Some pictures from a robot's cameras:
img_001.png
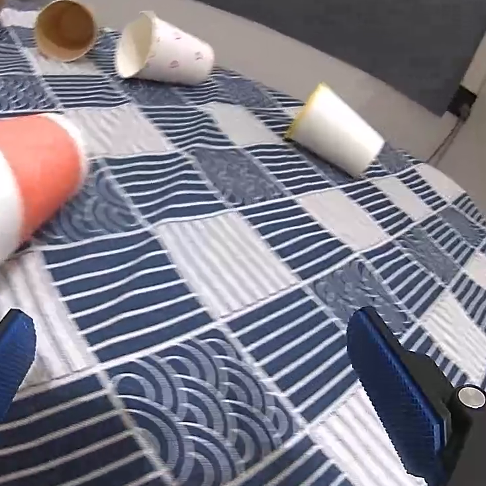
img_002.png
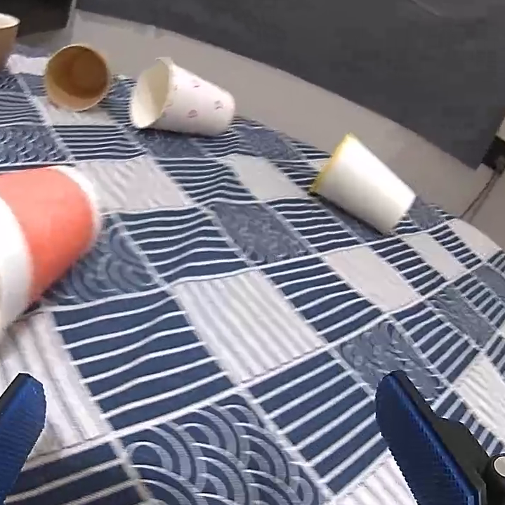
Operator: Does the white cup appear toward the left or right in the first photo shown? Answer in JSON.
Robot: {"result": "left"}
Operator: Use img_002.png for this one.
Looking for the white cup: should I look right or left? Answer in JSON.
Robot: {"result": "left"}
